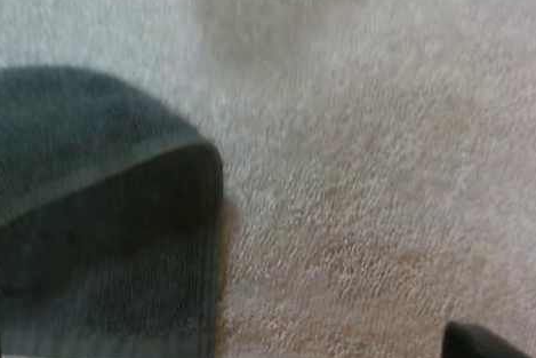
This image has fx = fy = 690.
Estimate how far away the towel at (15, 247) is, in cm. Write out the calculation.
True span ≈ 13.5 cm
Opposite edges: (9, 69), (20, 353)
Span in the image = √((20 − 9)² + (353 − 69)²) = 284 px
Depth = focal length × true span ÷ span in the image = 690 × 13.5 ÷ 284 = 32.8 cm
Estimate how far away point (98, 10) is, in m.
0.355
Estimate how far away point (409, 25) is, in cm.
35.9
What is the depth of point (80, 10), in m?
0.355
